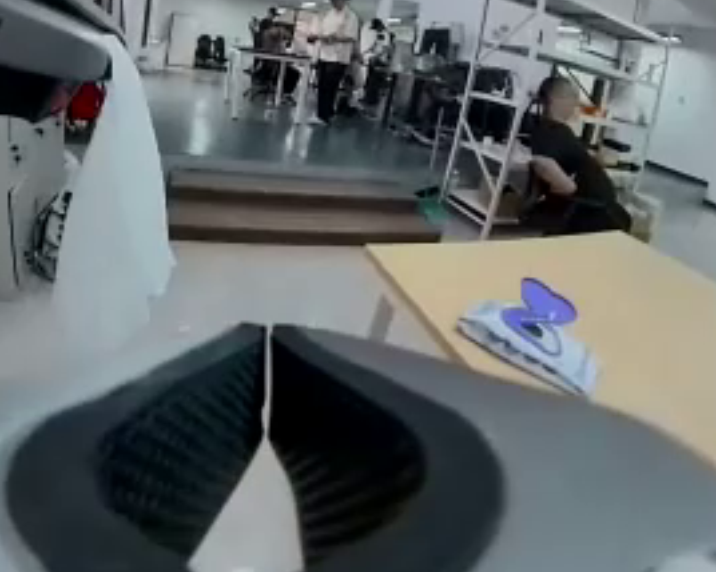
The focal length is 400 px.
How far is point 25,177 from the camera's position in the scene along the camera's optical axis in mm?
1306

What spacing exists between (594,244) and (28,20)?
1420 mm

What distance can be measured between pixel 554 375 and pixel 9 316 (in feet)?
5.973

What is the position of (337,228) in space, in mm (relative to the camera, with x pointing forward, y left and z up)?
(2720, 128, 374)

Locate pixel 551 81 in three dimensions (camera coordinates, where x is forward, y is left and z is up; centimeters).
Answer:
(236.7, -133.1, 121.9)

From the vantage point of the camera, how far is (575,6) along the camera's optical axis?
2.624 metres

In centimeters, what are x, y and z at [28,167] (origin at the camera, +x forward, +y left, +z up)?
(131.0, 138.9, 40.3)

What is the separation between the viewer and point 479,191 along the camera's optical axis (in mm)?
3494

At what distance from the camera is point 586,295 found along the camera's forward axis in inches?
36.94

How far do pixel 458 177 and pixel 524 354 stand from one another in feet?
11.051

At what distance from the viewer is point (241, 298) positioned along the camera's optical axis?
1.999 m

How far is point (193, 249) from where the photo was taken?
7.288 feet

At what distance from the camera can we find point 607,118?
3.228 m

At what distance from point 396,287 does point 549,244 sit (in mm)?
579

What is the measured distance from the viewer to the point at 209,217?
2379 millimetres

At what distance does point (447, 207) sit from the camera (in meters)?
3.606
